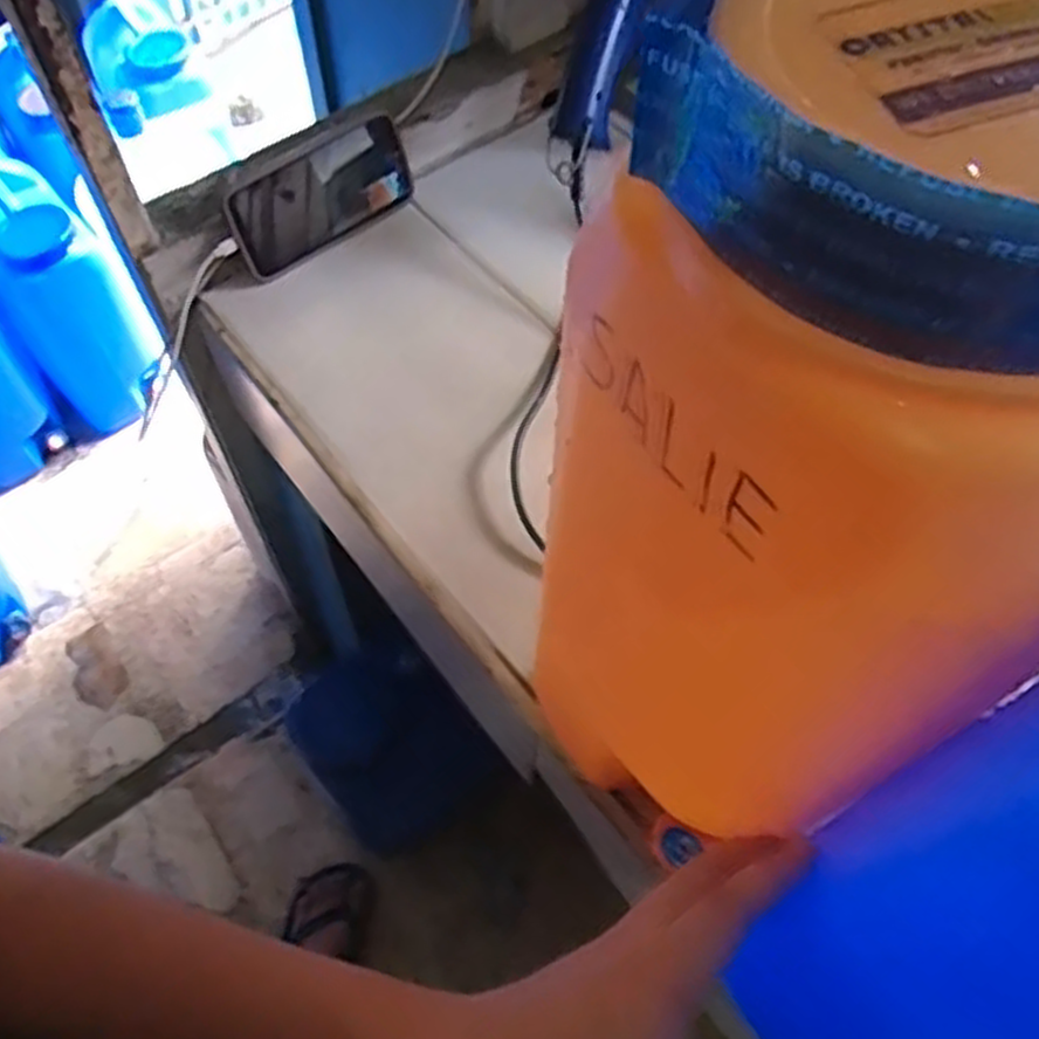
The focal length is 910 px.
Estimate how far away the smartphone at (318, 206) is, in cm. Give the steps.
Opposite edges: (236, 241), (404, 147)
True span across the view ~ 15.9 cm
Span in pixels = sqrt((404 - 236)**2 + (241 - 147)**2) = 193 px
Distance = focal length * true span / span in pixels = 910 * 15.9 / 193 = 75.0 cm
